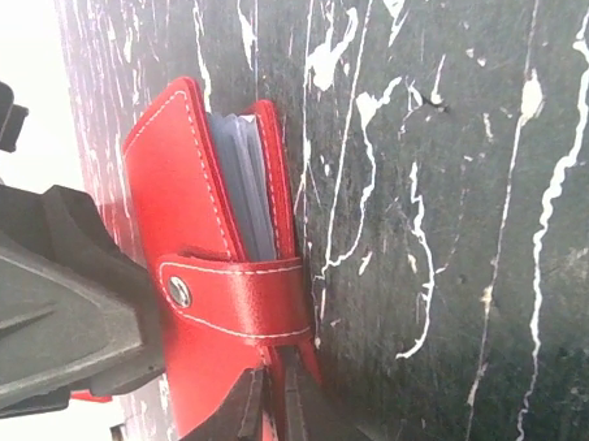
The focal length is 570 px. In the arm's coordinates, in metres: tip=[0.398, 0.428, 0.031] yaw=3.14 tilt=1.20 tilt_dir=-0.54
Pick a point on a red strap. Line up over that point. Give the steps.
Red strap: at (242, 299)
Spot straight below the gripper: (276, 378)
Error right in the image ≈ -0.004 m
Error up in the image ≈ 0.022 m
Image right, in the arm's axes = (cos(yaw), sin(yaw)) = (cos(3.14), sin(3.14)) = (-1.000, 0.002)
Image up, in the arm's axes = (-sin(yaw), cos(yaw)) = (-0.002, -1.000)
Move = error right × image right + error up × image up = -0.004 × (-1.000, 0.002) + 0.022 × (-0.002, -1.000) = (0.004, -0.022) m
Goal = tip + move = (0.398, 0.428) + (0.004, -0.022) = (0.402, 0.406) m
Length of the move = √(0.004² + (-0.022)²) = 0.022 m
Lined up already (within 0.02 m)? 0.022 ≥ 0.02, so no
